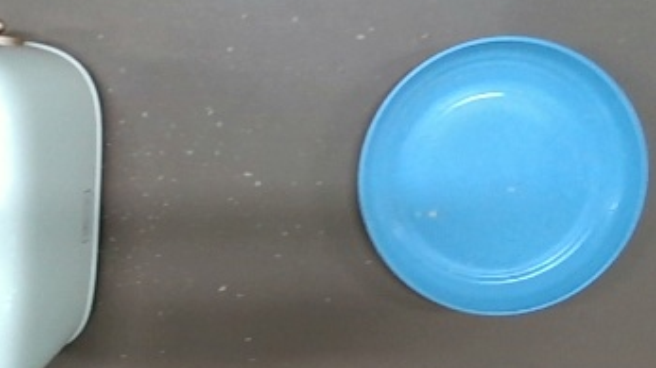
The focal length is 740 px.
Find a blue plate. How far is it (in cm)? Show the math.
Pixel: (501, 180)
Edges: (360, 176), (645, 176)
Apparent span = 645 - 360 = 285 px
Physical span ~ 19.8 cm
Depth = focal length * physical span / apparent span = 740 * 19.8 / 285 = 51.4 cm
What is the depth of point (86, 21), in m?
0.534
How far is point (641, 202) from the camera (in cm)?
50.8
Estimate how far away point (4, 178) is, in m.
0.392
